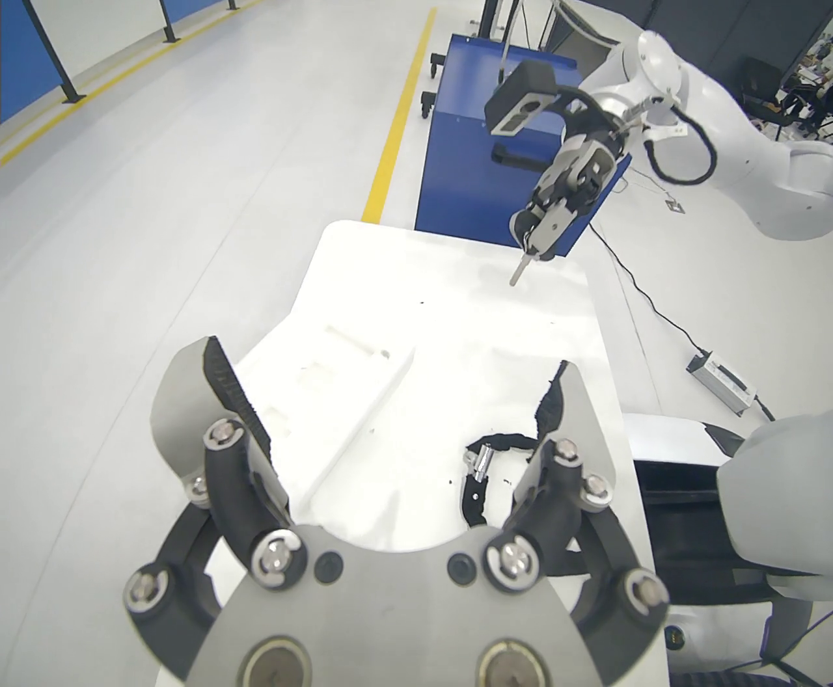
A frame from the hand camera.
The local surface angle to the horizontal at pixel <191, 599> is 79°.
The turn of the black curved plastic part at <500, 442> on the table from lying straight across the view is 7°.
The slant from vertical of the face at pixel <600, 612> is 4°.
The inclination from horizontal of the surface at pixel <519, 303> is 0°.
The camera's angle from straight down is 34°.
